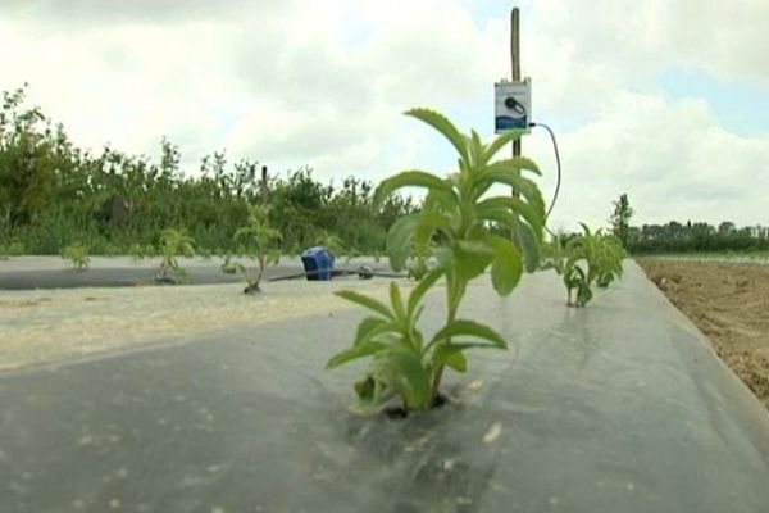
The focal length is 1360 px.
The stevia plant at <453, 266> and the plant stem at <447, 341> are 6.5 cm apart.
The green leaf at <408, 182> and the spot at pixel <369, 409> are 18.4 cm apart.
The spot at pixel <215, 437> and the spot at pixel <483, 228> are 26.7 cm apart.
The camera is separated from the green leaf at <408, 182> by 106.5 cm.
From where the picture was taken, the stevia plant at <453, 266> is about 105.7 cm away.
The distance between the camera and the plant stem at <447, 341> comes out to 108.0 cm.
